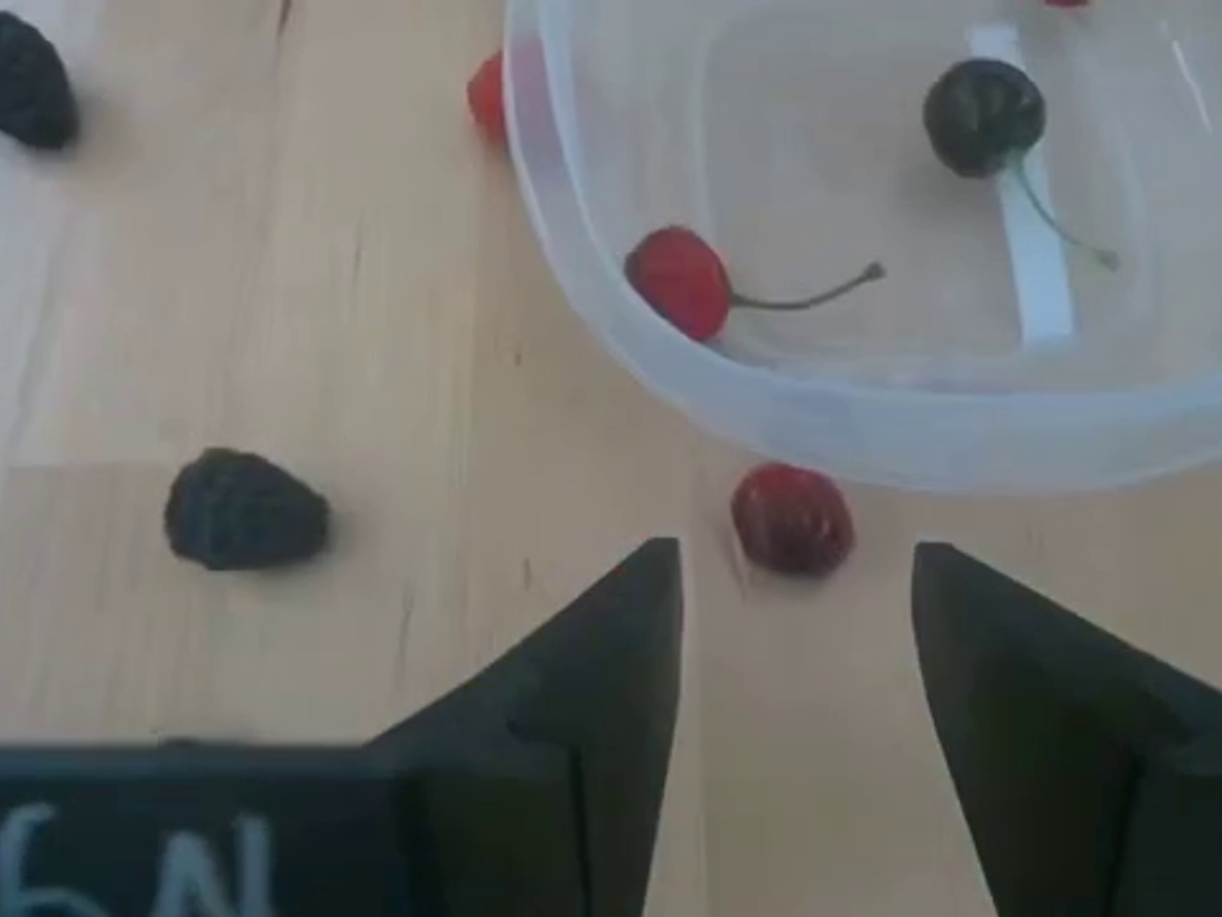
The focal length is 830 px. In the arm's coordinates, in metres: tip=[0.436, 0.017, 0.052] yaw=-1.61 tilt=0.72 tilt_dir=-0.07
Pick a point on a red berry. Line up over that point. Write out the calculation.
Red berry: pixel (793, 518)
Going straight down, the gripper lands at: (774, 655)
Gap right in the image ≈ 0.003 m
Gap up in the image ≈ 0.023 m
Image right, in the arm's axes = (cos(yaw), sin(yaw)) = (cos(-1.61), sin(-1.61)) = (-0.039, -0.999)
Image up, in the arm's axes = (-sin(yaw), cos(yaw)) = (0.999, -0.039)
Move = gap right × image right + gap up × image up = 0.003 × (-0.039, -0.999) + 0.023 × (0.999, -0.039) = (0.023, -0.004) m
Goal = tip + move = (0.436, 0.017) + (0.023, -0.004) = (0.459, 0.013) m
Distance to move = √(0.023² + (-0.004)²) = 0.023 m
Already lined up (within 0.02 m)? 0.023 ≥ 0.02, so no
